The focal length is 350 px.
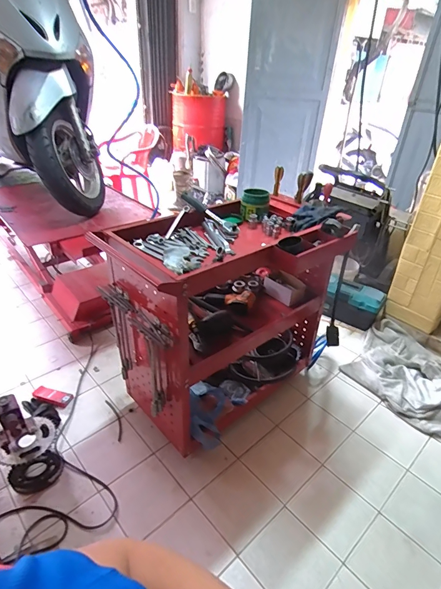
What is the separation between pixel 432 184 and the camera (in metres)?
1.374

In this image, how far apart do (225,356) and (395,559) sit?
685 mm

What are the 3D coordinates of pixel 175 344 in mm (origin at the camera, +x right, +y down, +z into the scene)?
(-114, 128, 901)

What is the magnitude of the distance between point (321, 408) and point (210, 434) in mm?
481

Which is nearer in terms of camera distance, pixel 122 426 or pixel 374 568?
pixel 374 568

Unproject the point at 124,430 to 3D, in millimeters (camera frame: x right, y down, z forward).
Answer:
(-331, 469, 1220)

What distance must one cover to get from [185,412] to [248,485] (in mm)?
317

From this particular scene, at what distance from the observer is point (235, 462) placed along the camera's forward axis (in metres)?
1.151

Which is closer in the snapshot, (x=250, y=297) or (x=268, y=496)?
(x=268, y=496)

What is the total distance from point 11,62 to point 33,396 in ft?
3.593

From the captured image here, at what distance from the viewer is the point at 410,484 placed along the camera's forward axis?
1.115 meters

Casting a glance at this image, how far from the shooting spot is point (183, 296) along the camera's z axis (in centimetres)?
78.3

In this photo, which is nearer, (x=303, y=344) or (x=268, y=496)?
(x=268, y=496)

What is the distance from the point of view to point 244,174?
2.730m

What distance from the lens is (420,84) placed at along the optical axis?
2046 millimetres

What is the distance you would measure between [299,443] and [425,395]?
53.8cm

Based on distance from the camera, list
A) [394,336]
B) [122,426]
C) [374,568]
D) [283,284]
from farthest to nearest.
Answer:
[394,336], [283,284], [122,426], [374,568]

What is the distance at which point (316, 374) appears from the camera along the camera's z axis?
1494mm

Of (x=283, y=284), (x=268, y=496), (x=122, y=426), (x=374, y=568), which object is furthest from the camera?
(x=283, y=284)

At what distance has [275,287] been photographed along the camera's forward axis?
4.499ft

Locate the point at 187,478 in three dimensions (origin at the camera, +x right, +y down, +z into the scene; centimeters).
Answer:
(-10.4, 57.3, 110.2)

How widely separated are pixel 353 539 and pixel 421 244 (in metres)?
1.146

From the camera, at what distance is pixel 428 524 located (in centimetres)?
101.8
